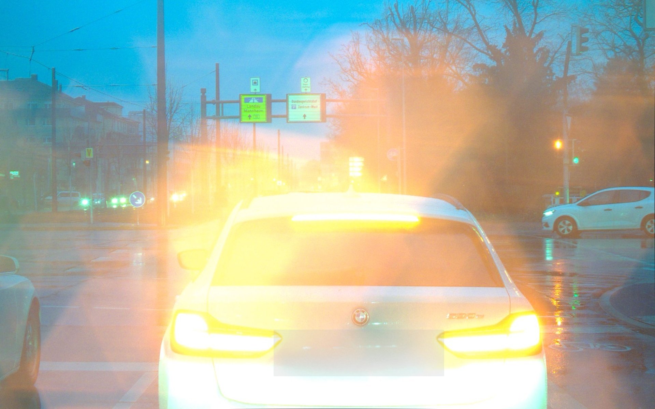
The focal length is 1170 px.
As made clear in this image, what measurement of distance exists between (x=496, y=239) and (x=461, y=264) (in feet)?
1.13

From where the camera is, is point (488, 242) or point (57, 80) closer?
point (488, 242)

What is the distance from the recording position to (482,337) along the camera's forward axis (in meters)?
4.88

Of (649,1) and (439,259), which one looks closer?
(439,259)

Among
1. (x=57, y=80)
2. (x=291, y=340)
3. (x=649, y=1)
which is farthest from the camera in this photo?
(x=57, y=80)

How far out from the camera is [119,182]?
44594 mm

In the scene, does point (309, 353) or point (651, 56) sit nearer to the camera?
point (309, 353)

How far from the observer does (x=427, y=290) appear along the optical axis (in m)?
4.91

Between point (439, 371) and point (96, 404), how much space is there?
1415mm

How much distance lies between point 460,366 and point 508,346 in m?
0.23

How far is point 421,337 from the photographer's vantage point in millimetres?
4872

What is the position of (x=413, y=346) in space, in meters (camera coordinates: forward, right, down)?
(4.88, 0.37, 0.60)

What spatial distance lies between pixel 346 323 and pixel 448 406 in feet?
1.78

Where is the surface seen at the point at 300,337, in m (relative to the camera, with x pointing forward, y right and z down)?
(4.85, -0.11, 0.57)

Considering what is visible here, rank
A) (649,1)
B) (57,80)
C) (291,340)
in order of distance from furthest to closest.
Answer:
1. (57,80)
2. (649,1)
3. (291,340)

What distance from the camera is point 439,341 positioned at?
4.87 metres

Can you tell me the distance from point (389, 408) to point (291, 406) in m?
0.40

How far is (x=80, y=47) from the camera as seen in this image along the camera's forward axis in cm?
4835

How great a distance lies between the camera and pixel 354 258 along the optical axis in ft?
16.1

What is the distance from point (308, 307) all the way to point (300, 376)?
289 mm

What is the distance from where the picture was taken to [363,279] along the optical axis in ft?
16.1

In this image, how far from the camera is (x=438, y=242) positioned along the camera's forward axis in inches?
195

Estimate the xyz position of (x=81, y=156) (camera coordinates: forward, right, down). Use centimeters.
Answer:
(4855, -1014, -179)
